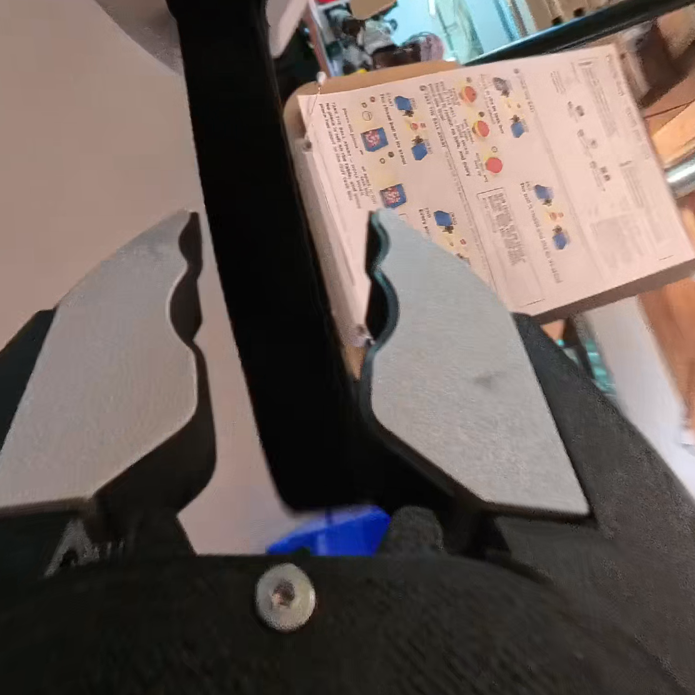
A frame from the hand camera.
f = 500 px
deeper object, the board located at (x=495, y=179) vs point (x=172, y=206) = board located at (x=495, y=179)
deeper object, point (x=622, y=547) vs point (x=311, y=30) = point (x=311, y=30)
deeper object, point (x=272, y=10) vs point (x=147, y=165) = point (x=147, y=165)
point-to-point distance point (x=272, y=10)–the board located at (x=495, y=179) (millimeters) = 473
